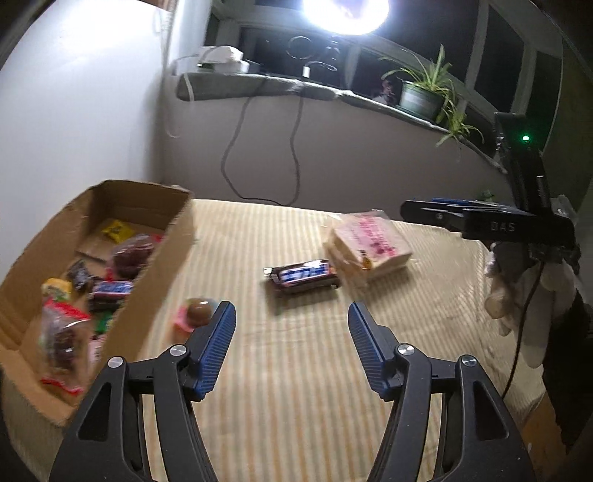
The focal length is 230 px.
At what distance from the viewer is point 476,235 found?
0.102m

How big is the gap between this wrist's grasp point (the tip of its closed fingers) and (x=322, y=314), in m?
0.103

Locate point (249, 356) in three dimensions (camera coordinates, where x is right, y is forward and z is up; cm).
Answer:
(-3.6, 17.5, -9.3)

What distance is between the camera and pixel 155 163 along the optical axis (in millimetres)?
524

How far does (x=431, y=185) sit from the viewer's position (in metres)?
0.686

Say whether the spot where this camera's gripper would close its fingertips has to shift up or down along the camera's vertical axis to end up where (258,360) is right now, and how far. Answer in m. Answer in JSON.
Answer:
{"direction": "down", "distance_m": 0.061}

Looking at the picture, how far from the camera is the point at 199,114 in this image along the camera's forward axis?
0.484 metres

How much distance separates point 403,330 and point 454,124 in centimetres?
56.3

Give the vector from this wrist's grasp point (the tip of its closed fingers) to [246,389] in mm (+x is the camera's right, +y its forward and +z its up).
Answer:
(-36, 21, -78)

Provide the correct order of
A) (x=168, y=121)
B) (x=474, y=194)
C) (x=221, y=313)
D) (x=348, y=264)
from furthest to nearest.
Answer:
(x=474, y=194), (x=168, y=121), (x=348, y=264), (x=221, y=313)

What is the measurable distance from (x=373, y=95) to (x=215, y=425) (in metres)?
1.480

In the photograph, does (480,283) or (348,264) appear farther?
(480,283)

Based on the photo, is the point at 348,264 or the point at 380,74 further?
the point at 380,74

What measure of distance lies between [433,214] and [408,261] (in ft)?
0.614

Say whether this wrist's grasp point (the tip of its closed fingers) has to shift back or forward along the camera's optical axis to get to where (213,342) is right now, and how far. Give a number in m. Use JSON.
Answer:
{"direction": "back", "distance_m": 0.047}

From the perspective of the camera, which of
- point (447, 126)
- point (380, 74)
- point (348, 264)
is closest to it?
point (348, 264)

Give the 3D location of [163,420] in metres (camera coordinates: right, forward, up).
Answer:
(-0.035, 0.041, -0.048)

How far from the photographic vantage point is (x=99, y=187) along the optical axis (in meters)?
0.219

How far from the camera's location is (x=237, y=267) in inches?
9.75

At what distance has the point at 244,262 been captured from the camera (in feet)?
0.835

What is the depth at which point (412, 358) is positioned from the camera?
6.7 centimetres

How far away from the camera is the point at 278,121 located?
52.4 centimetres

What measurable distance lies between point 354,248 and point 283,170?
43.9 cm

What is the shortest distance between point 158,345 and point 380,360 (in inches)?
7.04

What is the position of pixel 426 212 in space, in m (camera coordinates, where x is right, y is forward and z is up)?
(0.100, 0.148, 0.025)

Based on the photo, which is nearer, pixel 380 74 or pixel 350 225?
pixel 350 225

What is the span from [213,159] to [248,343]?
526mm
